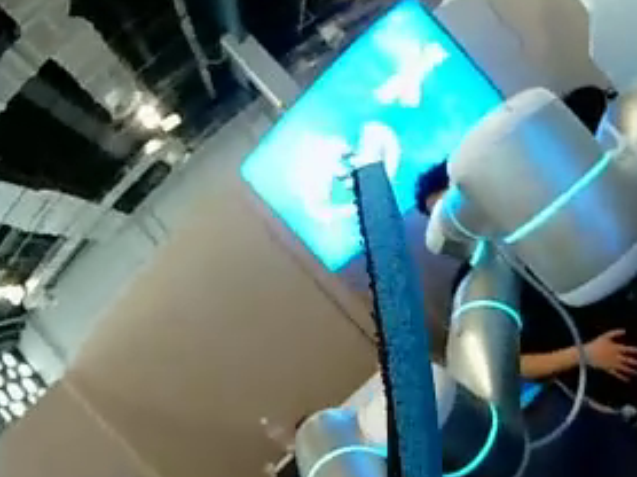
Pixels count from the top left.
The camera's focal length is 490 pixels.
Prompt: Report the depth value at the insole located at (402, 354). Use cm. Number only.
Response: 8.4

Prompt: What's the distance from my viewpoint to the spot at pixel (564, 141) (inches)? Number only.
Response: 13.3

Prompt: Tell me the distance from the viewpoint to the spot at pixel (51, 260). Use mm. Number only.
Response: 6920

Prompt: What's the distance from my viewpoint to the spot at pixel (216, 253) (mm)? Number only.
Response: 2422

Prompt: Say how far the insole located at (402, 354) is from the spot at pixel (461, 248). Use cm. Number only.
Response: 60.3

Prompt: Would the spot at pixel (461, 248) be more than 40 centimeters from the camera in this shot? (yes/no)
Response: yes

